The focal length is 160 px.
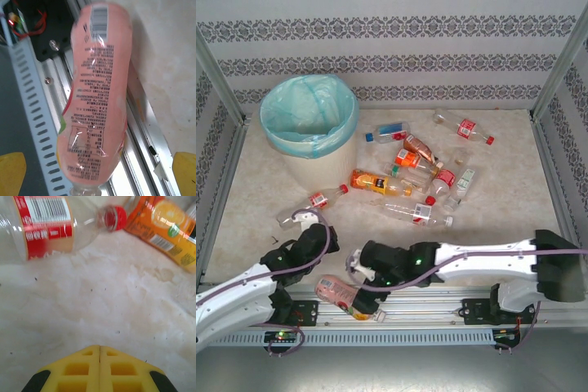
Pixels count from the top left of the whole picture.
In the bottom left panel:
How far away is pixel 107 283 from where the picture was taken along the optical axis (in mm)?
202

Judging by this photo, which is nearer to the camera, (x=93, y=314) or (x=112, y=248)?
(x=93, y=314)

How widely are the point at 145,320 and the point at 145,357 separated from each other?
0.04m

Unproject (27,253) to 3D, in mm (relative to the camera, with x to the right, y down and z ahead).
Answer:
(-66, -38, 150)

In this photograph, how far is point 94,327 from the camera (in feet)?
0.58

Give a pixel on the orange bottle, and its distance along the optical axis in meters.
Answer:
[170,230], 0.212 meters

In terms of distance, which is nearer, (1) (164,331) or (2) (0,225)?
(2) (0,225)

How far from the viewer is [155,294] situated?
22.8 cm

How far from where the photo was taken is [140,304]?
0.21m

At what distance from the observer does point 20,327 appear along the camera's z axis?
148 mm

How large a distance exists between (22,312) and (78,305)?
0.06 metres

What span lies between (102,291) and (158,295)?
0.09m

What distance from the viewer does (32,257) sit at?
0.16 meters

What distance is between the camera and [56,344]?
0.15 m

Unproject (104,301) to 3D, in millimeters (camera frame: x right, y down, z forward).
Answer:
(8, 9, 192)

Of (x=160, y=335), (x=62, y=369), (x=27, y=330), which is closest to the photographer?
(x=62, y=369)

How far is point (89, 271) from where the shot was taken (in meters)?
0.20
